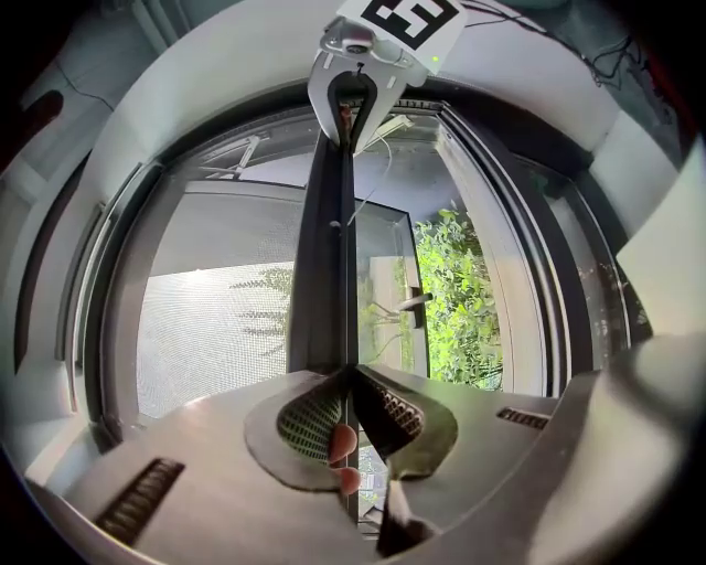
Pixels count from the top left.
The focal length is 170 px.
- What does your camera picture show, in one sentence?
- It shows a wide-angle view of gripper jaws in front of a dark-framed window with green foliage outside.
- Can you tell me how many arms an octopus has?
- An octopus has eight arms.
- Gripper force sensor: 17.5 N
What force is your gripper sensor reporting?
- My gripper force sensor is reporting 17.5 N.
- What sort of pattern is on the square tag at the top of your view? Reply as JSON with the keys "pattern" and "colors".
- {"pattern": "blocky square marker", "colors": ["black", "white"]}
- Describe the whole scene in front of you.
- I'm facing a dark-framed window, with a mesh screen on the left and an open pane with a handle on the right. Leafy green plants are visible outside in bright daylight. Gripper jaws reach in from the bottom, fingertips show between them, and another gripper-like device with a black-and-white marker is at the top.
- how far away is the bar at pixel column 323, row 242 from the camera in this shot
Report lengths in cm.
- approximately 12.6cm
